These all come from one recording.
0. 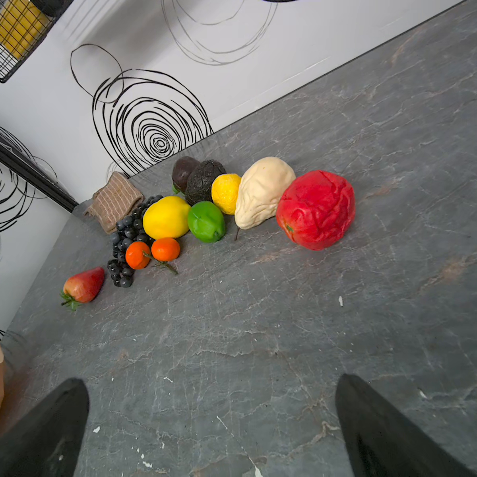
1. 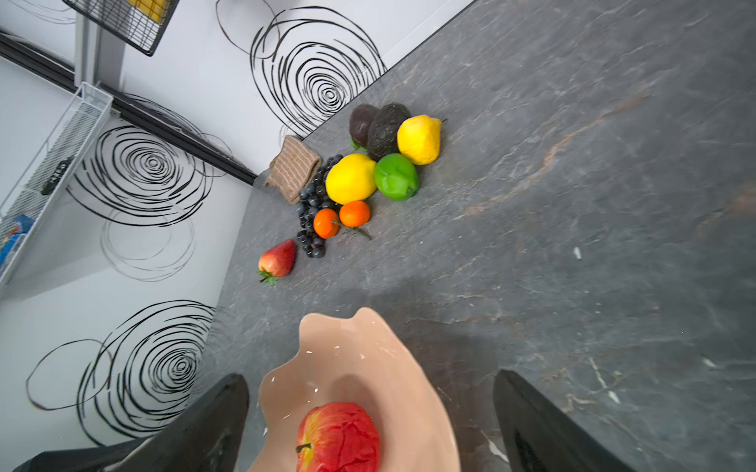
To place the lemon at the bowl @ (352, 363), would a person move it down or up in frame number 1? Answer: Down.
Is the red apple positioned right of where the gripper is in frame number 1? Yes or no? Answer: No.
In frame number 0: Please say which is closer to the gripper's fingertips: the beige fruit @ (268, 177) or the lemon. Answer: The beige fruit.
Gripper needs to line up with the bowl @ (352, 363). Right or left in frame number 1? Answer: Left.
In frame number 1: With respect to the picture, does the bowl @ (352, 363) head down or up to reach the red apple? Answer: Down.
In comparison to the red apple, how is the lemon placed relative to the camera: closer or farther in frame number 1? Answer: Farther.
